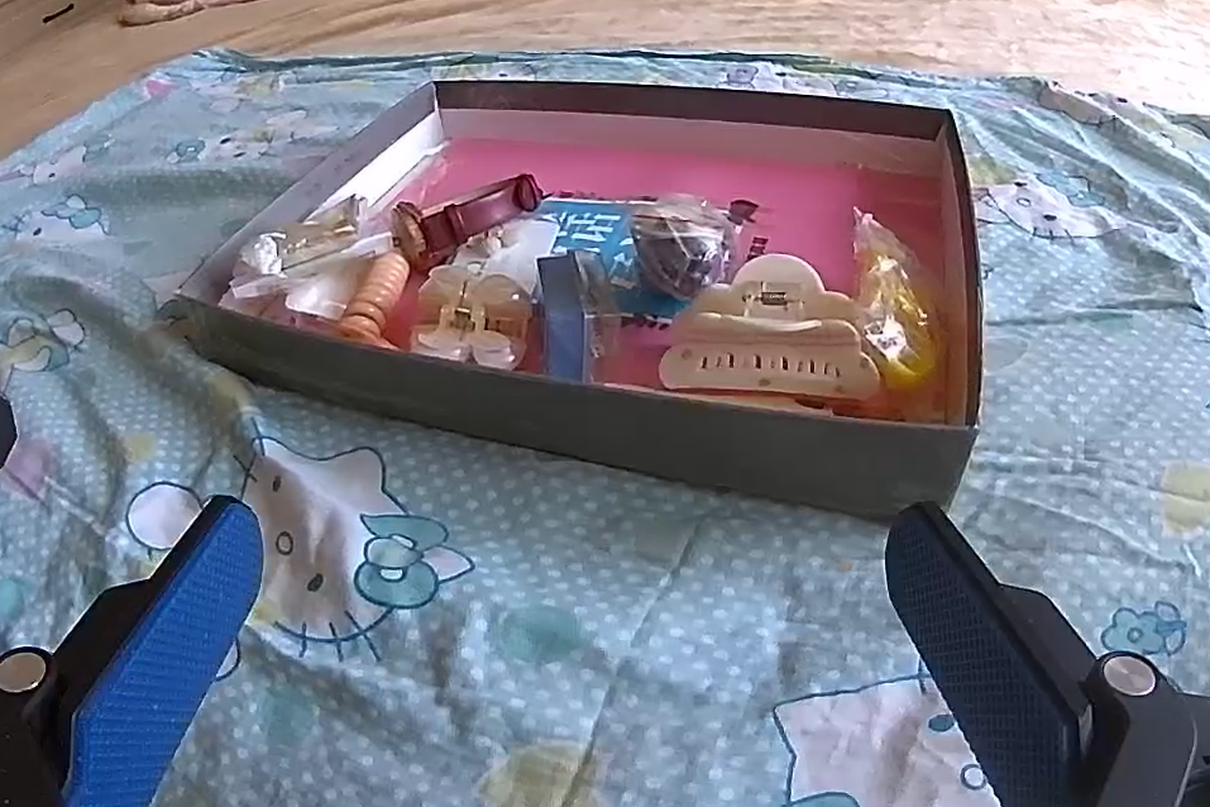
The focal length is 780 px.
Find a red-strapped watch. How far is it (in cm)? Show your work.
Location: (429, 235)
Endpoints: (393, 240), (537, 205)
Size in the image = √((537 − 393)² + (240 − 205)²) = 148 px
Physical size ≈ 6.7 cm
Distance = focal length × physical size / size in the image = 780 × 6.7 / 148 = 35.3 cm
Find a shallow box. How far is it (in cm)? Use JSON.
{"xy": [808, 161], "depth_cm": 39.2}
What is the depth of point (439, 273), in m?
0.303
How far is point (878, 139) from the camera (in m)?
0.374
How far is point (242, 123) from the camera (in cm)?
55.0
